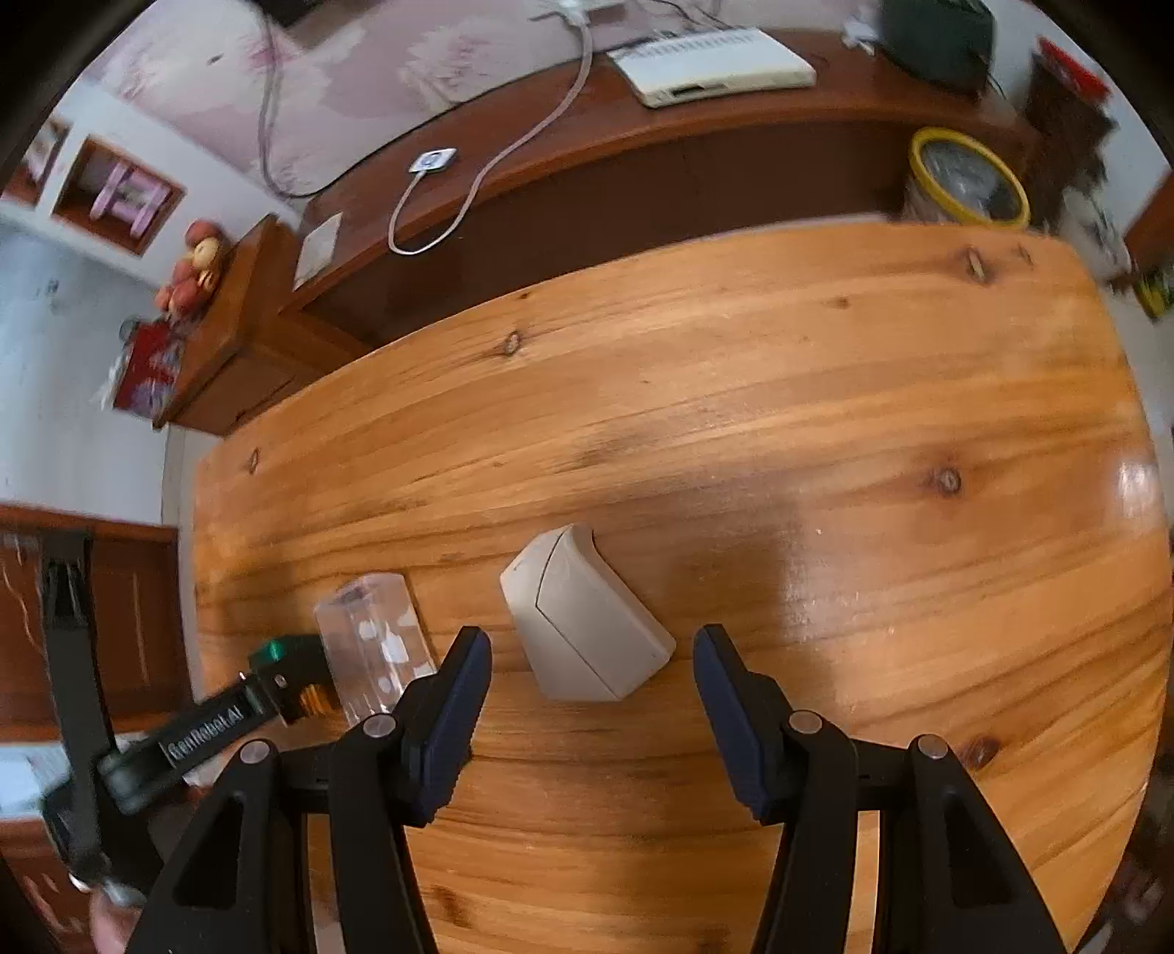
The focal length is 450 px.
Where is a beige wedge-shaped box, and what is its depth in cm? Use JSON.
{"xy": [587, 623], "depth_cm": 13.8}
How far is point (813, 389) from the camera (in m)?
0.15
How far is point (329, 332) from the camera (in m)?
0.85
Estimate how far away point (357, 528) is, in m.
0.20
